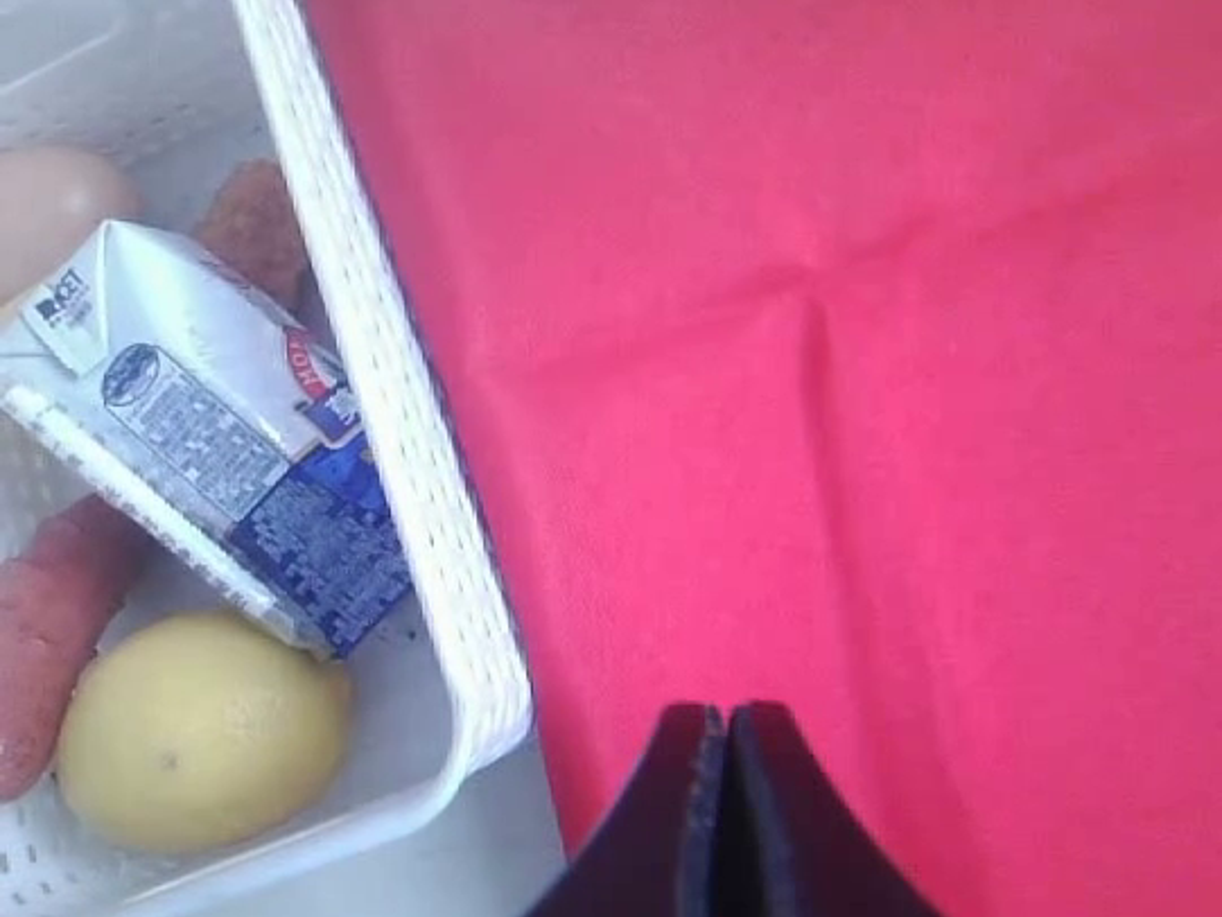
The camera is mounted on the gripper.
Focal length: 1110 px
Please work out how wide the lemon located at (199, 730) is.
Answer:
0.060 metres
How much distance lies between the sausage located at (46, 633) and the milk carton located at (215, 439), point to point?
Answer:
0.069 metres
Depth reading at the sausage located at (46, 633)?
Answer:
0.266 metres
